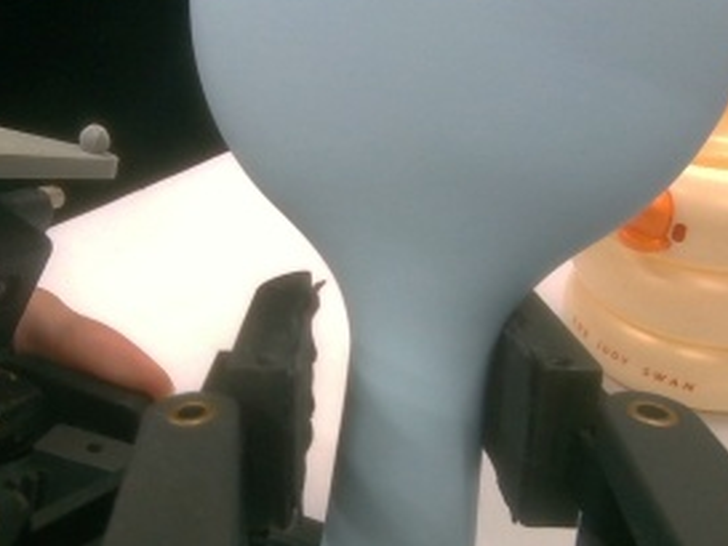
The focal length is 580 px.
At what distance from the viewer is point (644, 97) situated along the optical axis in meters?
0.067

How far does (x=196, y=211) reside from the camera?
0.422 m

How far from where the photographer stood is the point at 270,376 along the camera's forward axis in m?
0.069

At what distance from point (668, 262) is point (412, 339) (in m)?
0.155

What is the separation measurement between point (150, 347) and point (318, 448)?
11.9 cm

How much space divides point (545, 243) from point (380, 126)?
1.03 inches

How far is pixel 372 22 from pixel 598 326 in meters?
0.202

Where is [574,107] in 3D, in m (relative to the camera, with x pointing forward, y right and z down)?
(0.067, 0.024, -0.019)

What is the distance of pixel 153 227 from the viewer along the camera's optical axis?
40.9cm

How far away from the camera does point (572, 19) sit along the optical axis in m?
0.063

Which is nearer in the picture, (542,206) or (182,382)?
(542,206)

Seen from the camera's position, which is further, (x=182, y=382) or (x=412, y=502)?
(x=182, y=382)

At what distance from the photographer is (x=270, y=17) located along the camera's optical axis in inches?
2.65

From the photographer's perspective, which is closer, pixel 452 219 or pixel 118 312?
pixel 452 219

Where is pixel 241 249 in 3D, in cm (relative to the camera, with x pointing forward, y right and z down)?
(37.1, -7.9, -1.5)

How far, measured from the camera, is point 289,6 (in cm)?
6.6

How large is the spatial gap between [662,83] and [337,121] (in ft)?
0.122

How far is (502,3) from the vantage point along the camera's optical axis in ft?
0.206

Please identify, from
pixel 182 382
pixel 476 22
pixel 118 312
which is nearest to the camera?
pixel 476 22

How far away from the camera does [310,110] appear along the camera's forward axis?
7.1cm

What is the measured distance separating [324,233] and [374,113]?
1.8cm

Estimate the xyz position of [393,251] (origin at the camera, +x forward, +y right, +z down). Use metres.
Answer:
(0.077, 0.004, -0.003)

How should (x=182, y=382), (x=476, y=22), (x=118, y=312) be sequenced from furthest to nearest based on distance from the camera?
(x=118, y=312), (x=182, y=382), (x=476, y=22)
